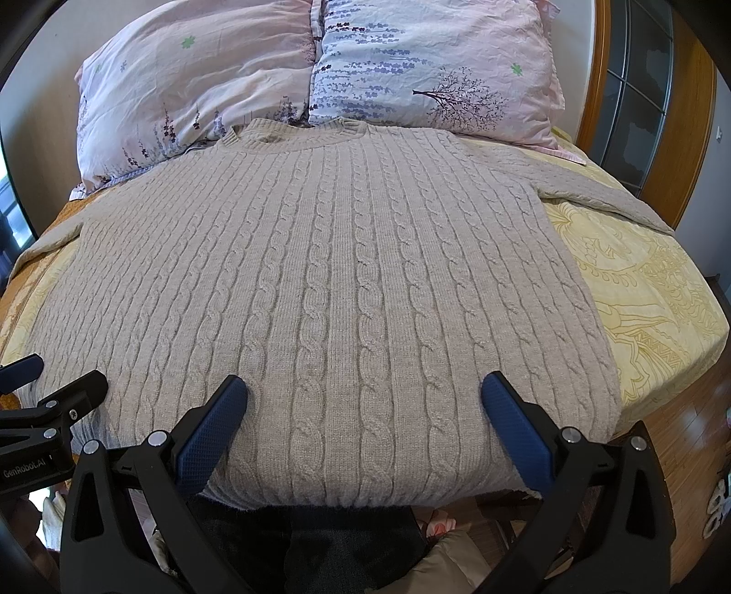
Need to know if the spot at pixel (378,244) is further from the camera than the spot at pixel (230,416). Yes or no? Yes.
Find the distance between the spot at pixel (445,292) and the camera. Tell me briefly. 5.6 inches.
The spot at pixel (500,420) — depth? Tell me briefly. Somewhere near 3.5 inches.
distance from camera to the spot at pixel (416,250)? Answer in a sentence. The depth is 6.5 inches.
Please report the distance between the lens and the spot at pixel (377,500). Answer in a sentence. It's about 3.5 inches away.
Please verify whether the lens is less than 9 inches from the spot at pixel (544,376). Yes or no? Yes.
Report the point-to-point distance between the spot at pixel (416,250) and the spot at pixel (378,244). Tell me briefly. Straight line: 0.9 inches.
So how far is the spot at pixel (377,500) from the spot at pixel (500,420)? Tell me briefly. About 2.2 inches, straight-line.
